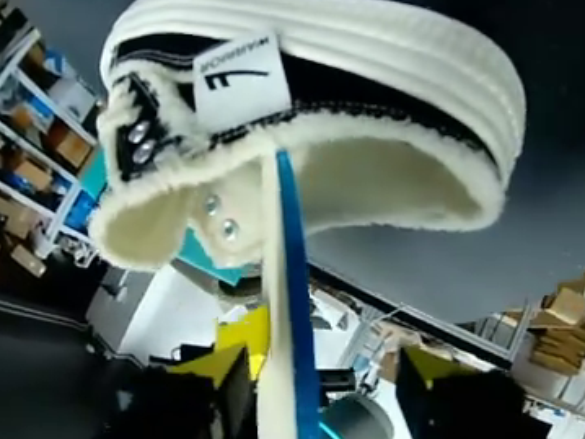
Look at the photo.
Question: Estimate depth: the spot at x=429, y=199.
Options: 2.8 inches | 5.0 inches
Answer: 5.0 inches

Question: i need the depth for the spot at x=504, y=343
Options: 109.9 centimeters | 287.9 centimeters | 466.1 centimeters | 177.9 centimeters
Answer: 109.9 centimeters

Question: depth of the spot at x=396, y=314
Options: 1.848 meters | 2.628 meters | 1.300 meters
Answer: 1.300 meters

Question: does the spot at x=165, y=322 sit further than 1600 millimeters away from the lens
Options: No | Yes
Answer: Yes

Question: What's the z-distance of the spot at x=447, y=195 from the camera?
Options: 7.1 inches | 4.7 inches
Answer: 4.7 inches

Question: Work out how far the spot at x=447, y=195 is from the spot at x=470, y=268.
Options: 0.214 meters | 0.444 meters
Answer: 0.214 meters

